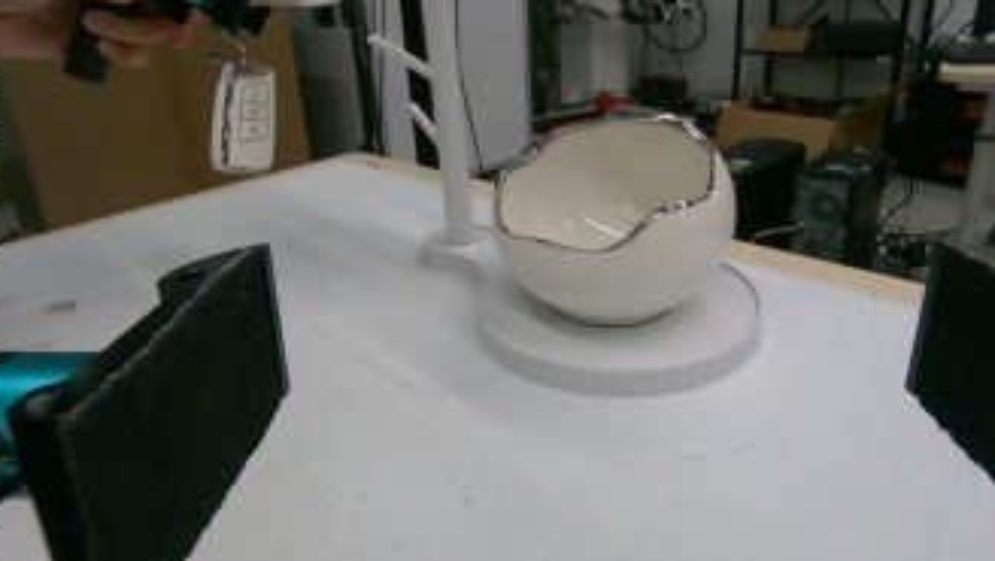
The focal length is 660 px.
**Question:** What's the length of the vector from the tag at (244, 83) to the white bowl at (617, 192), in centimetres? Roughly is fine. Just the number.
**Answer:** 24

